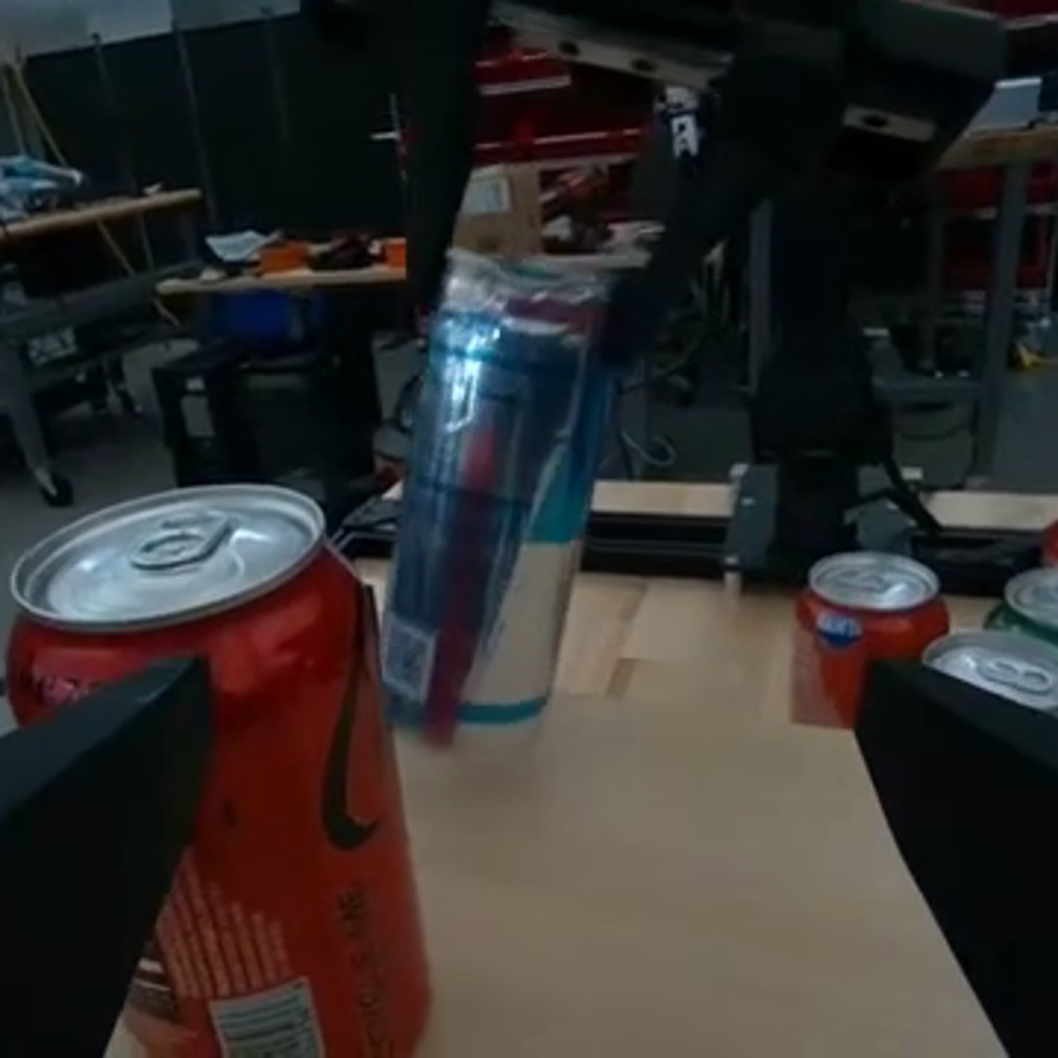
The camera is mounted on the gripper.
Operator: Width across the silver-and-blue can at (x=515, y=395), please. In cm, please.
Robot: 5.1 centimeters
Operator: Give the true size of the silver-and-blue can at (x=515, y=395) along its longest axis. In cm, please.
Robot: 12.8 centimeters
